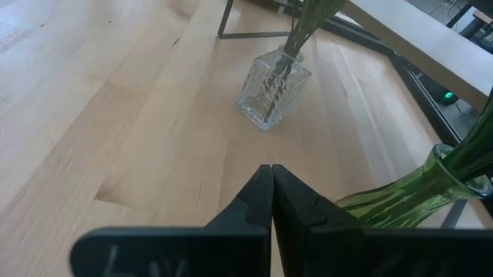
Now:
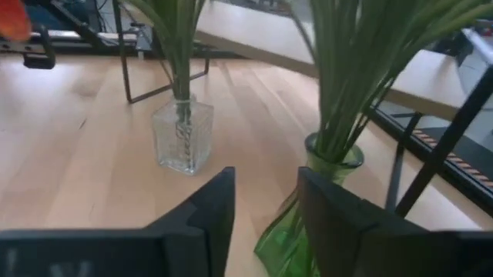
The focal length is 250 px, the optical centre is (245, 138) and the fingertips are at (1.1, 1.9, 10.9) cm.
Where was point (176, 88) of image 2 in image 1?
[292, 42]
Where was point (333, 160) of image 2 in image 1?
[460, 179]
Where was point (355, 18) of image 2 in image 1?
out of view
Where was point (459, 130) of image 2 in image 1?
out of view
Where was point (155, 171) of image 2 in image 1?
[231, 113]
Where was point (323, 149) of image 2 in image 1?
[456, 166]
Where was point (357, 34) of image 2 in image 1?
out of view
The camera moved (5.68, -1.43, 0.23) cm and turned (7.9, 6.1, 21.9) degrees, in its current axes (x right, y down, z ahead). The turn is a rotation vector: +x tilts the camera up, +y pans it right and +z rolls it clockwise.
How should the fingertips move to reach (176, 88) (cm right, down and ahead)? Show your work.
Match in image 1: (292, 42)
Lens distortion: small
Corrected for the turn = (292, 42) rotated by (-7.9, -6.1, -21.9) degrees = (233, 75)
Disparity in x = 233 - 176 = 57 px
Pixels from centre = 233 - 245 = -12 px
Depth = (focal length × move right - pixels from centre × move ahead) / disparity = (250 × 5.68 - (-12) × 0.23) / 57 = (1420 - (-2.76)) / 57 = 1422.76 / 57 = 25.0 cm
Right of the camera = (x - centre x) × depth / focal length = (176 - 245) × 25.0 / 250 = -6.9 cm
Down from the camera = (y - centre y) × depth / focal length = (88 - 138) × 25.0 / 250 = -5.0 cm
Offset = (right, down, depth) - fingertips = (-6.9, -5.0, 25.0) - (1.1, 1.9, 10.9) = (-8.0, -6.9, 14.1) cm
If I closed now, would that point be between the fingertips? no
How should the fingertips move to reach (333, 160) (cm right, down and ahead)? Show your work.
Match in image 1: (460, 179)
Lens distortion: small
Corrected for the turn = (460, 179) rotated by (-7.9, -6.1, -21.9) degrees = (425, 136)
Disparity in x = 425 - 333 = 92 px
Pixels from centre = 425 - 245 = 180 px
Depth = (focal length × move right - pixels from centre × move ahead) / disparity = (250 × 5.68 - 180 × 0.23) / 92 = (1420 - 41.4) / 92 = 1378.6 / 92 = 15.0 cm
Right of the camera = (x - centre x) × depth / focal length = (333 - 245) × 15.0 / 250 = 5.3 cm
Down from the camera = (y - centre y) × depth / focal length = (160 - 138) × 15.0 / 250 = 1.3 cm
Offset = (right, down, depth) - fingertips = (5.3, 1.3, 15.0) - (1.1, 1.9, 10.9) = (4.2, -0.6, 4.1) cm
If I closed now, would that point be between the fingertips? no
